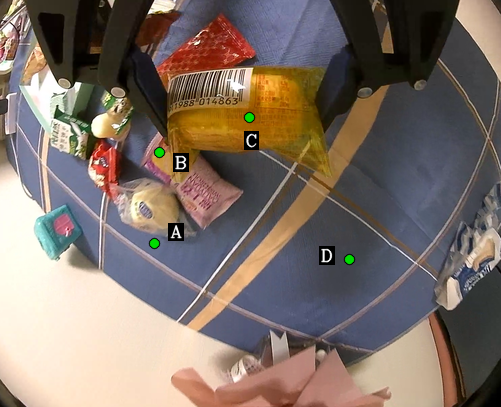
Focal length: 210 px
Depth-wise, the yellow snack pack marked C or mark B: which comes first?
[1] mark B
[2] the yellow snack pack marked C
2
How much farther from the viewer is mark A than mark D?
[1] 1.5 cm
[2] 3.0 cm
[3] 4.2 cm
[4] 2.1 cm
3
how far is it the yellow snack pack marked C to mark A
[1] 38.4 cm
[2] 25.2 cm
2
